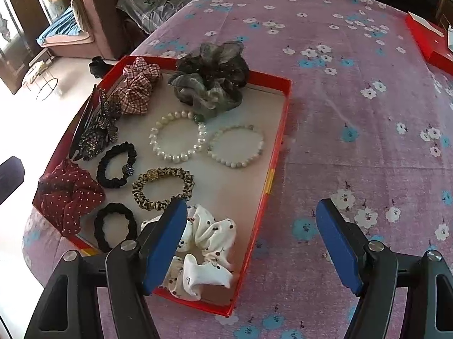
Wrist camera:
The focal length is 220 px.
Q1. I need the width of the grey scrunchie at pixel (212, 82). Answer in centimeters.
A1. 9.2 centimeters.

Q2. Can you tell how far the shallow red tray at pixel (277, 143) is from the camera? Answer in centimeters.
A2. 22.3 centimeters.

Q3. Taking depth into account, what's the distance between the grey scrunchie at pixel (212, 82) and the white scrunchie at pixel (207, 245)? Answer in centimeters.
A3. 16.5 centimeters.

